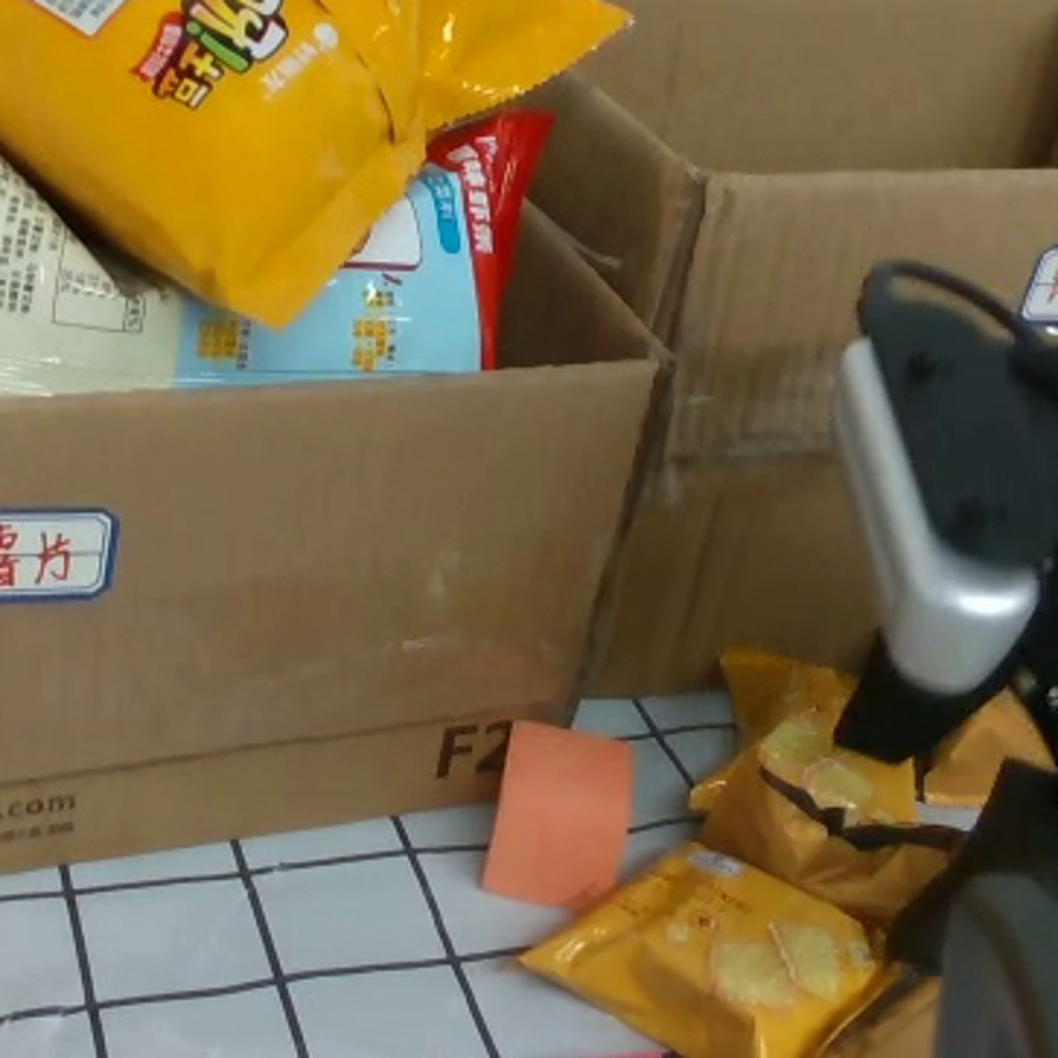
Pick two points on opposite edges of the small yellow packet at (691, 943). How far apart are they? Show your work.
True size ≈ 6.8 cm
Opposite edges: (608, 894), (836, 1030)
Apparent size = √((836 − 608)² + (1030 − 894)²) = 265 px
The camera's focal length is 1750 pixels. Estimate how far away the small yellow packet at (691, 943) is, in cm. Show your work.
Depth = focal length × true size / apparent size = 1750 × 6.8 / 265 = 44.9 cm
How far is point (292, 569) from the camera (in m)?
0.453
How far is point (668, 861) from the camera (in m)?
0.493
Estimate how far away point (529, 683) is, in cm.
51.3
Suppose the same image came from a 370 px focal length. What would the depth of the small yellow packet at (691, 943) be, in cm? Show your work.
Depth = focal length × true size / apparent size = 370 × 6.8 / 265 = 9.5 cm
